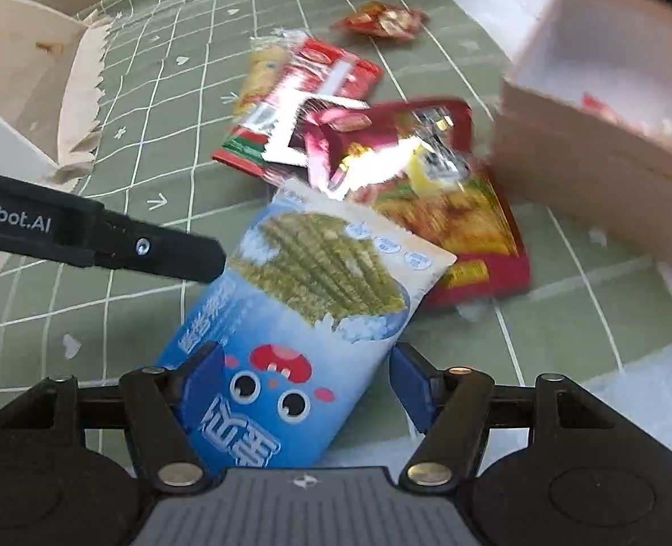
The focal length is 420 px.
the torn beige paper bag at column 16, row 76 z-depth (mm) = 375
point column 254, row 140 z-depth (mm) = 235
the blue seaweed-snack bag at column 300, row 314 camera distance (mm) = 154
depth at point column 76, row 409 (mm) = 69
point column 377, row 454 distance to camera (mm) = 160
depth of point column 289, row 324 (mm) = 153
